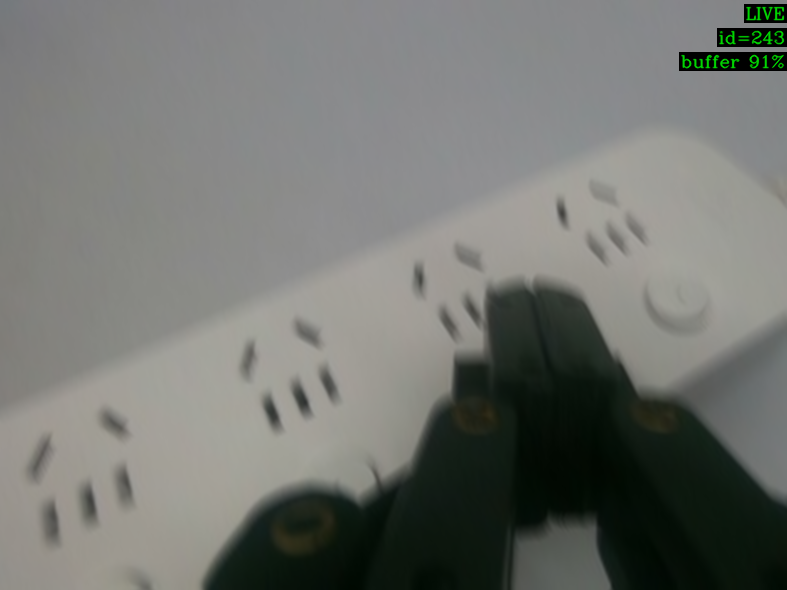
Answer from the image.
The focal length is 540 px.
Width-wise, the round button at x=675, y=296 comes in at 0.015 meters.
